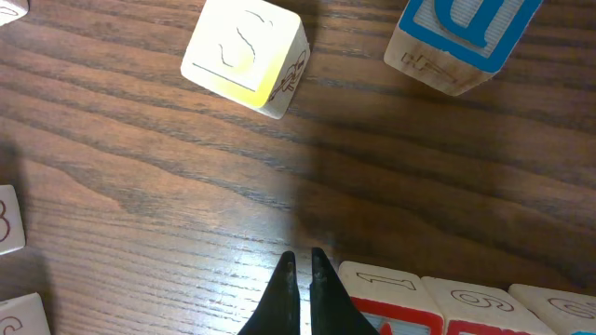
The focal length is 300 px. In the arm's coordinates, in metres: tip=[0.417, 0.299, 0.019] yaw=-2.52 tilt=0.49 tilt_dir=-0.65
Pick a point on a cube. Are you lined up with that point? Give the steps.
Cube: at (563, 308)
Spot straight below the gripper: (304, 257)
Gap right in the picture ~ 0.082 m
Gap up in the picture ~ -0.008 m
Picture right, in the arm's axes = (cos(yaw), sin(yaw)) = (cos(-2.52), sin(-2.52)) = (-0.813, -0.582)
Picture up, in the arm's axes = (-sin(yaw), cos(yaw)) = (0.582, -0.813)
Move = gap right * picture right + gap up * picture up = 0.082 * (-0.813, -0.582) + (-0.008) * (0.582, -0.813) = (-0.071, -0.041) m
Goal = tip + move = (0.417, 0.299) + (-0.071, -0.041) = (0.346, 0.258) m
Distance to move = sqrt((-0.071)**2 + (-0.041)**2) = 0.082 m
Lined up (within 0.02 m)? 0.082 >= 0.02, so no
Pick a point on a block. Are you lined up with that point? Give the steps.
Block: at (456, 36)
Spot straight below the gripper: (304, 257)
Gap right in the picture ~ 0.045 m
Gap up in the picture ~ 0.070 m
Picture right, in the arm's axes = (cos(yaw), sin(yaw)) = (cos(-2.52), sin(-2.52)) = (-0.813, -0.582)
Picture up, in the arm's axes = (-sin(yaw), cos(yaw)) = (0.582, -0.813)
Move = gap right * picture right + gap up * picture up = 0.045 * (-0.813, -0.582) + 0.070 * (0.582, -0.813) = (0.004, -0.083) m
Goal = tip + move = (0.417, 0.299) + (0.004, -0.083) = (0.421, 0.216) m
Distance to move = sqrt(0.004**2 + (-0.083)**2) = 0.083 m
Lined up (within 0.02 m)? 0.083 >= 0.02, so no
